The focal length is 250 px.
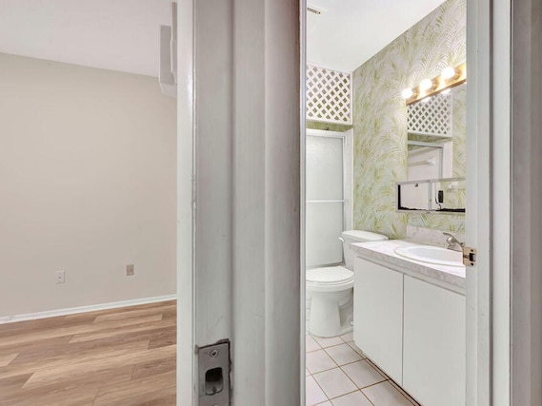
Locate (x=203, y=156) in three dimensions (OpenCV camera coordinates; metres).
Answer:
(-0.08, -0.06, 0.31)

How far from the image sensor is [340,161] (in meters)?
2.82

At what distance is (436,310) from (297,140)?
4.13 feet

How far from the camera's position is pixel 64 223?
2518mm

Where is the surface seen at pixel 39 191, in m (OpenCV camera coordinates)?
(-2.12, -0.11, 2.45)

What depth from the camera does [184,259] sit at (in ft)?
1.05

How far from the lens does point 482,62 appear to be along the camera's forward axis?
0.78 meters

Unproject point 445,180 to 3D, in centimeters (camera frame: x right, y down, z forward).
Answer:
(119, -16, 168)

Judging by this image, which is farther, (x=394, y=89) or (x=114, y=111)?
(x=114, y=111)

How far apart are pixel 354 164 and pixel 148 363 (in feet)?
8.06

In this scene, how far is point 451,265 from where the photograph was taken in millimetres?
1175

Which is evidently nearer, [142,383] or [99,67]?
[142,383]

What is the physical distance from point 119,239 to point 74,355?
107 centimetres

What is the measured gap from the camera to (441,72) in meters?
1.73

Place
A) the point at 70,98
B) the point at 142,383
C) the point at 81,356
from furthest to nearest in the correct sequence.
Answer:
1. the point at 70,98
2. the point at 81,356
3. the point at 142,383

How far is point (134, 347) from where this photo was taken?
1979mm

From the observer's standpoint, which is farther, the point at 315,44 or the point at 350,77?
the point at 350,77

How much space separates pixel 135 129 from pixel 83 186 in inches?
29.5

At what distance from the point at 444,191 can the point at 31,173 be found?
3.45 meters

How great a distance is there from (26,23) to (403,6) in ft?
9.06

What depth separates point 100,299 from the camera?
2.62 metres

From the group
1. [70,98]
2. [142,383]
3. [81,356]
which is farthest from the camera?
[70,98]

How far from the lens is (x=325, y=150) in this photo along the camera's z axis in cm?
278
